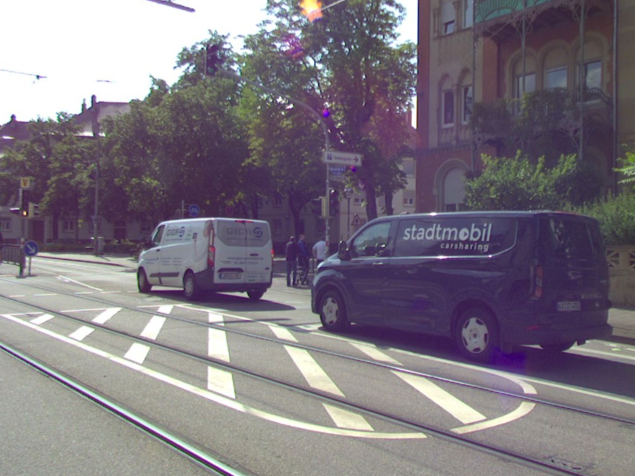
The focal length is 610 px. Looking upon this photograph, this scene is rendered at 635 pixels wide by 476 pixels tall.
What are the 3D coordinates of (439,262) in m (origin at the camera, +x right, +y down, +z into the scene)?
(1.66, 0.33, 8.10)

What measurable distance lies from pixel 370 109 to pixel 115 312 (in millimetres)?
18469

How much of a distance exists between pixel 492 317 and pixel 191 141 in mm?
30683

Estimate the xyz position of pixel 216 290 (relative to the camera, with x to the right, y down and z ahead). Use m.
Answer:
(-2.25, 1.16, 14.06)

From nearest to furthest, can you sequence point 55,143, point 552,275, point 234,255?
point 552,275 < point 234,255 < point 55,143

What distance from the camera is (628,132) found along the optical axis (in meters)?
19.2

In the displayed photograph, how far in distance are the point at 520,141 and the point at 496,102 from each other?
3698 millimetres

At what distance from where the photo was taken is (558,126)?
19045mm

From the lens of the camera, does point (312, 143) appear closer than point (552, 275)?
No

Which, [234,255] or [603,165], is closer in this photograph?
[234,255]

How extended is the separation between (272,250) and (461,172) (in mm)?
12468

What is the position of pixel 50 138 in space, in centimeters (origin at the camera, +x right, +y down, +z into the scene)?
(-3024, -1107, 7237)

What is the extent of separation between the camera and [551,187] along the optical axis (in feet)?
56.5

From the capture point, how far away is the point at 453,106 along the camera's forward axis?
98.5 feet

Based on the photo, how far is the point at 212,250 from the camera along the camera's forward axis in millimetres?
14223

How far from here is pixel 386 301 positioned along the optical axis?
29.4 feet

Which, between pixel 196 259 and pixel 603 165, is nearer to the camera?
pixel 196 259

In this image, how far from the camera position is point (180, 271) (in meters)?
15.2

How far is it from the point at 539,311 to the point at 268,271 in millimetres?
8796

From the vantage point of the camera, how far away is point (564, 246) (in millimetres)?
6950

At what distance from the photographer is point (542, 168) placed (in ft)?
58.5

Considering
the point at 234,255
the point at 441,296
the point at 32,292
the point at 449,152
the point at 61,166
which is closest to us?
the point at 441,296

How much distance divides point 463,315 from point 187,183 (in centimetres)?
2962
